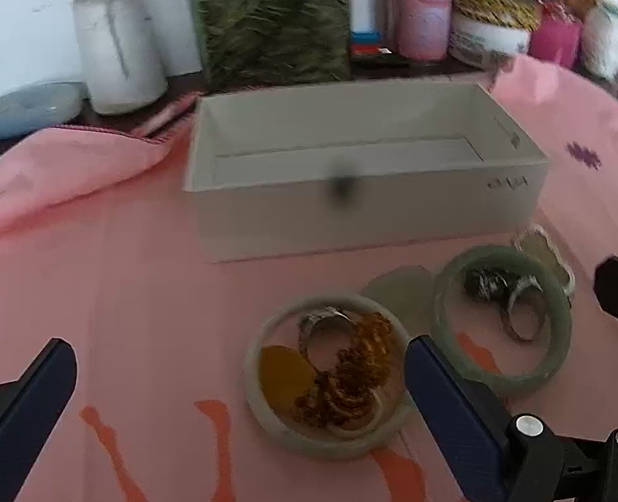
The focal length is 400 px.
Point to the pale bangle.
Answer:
(272, 420)

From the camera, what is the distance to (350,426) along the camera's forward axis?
13.8cm

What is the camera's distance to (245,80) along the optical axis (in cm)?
26.7

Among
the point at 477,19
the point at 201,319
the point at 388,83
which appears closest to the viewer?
the point at 201,319

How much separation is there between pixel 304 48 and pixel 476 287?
0.19 metres

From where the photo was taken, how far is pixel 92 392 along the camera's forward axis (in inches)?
5.82

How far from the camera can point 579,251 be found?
0.647 feet

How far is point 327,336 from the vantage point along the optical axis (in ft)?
0.54

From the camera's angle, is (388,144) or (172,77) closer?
(388,144)

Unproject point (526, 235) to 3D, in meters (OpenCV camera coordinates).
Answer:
(0.117, -0.007, 0.193)

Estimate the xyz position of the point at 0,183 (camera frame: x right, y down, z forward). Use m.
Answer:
(-0.194, -0.041, 0.198)

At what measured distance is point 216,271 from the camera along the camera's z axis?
0.636 feet

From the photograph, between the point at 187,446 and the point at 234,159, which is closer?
the point at 187,446

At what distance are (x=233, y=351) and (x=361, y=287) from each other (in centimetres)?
6.6

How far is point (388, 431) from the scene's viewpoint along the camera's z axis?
138 millimetres

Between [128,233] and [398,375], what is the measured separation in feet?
0.53

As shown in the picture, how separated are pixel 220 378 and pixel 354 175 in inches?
4.00

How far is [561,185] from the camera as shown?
0.774 ft
